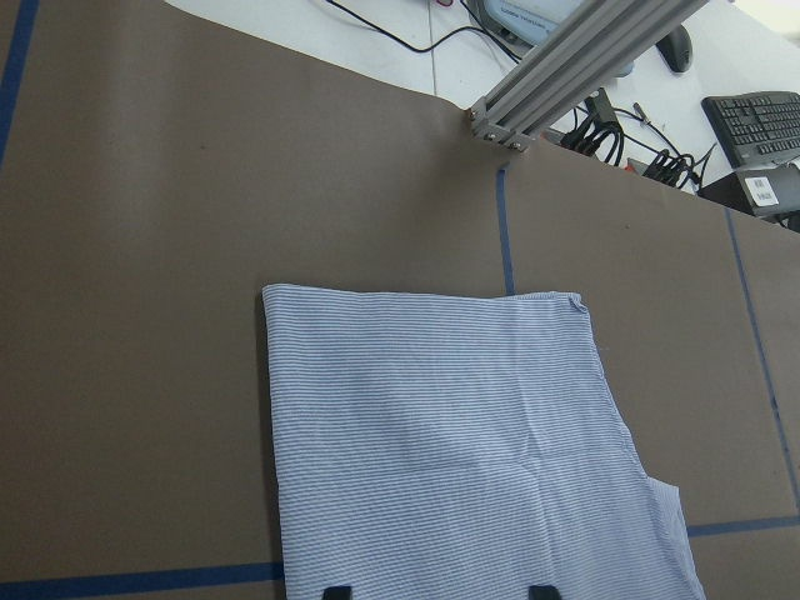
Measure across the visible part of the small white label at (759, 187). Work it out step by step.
Real span: about 5.1 cm
Endpoints: (755, 177), (768, 206)
Span in pixels = sqrt((768 - 755)^2 + (206 - 177)^2) = 32 px
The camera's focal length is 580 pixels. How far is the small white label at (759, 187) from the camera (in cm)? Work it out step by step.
Distance from the camera = focal length * real span / span in pixels = 580 * 5.1 / 32 = 92.4 cm
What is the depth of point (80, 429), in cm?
32.4
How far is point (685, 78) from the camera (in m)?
1.090
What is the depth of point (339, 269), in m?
0.445
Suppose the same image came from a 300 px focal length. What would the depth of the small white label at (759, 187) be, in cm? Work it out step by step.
Distance from the camera = focal length * real span / span in pixels = 300 * 5.1 / 32 = 47.8 cm
